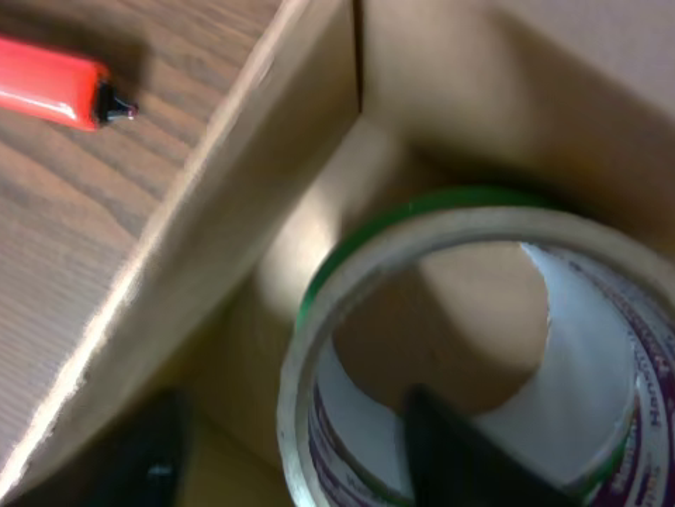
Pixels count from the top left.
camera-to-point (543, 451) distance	14.5 cm
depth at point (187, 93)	16.8 cm
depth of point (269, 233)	16.5 cm
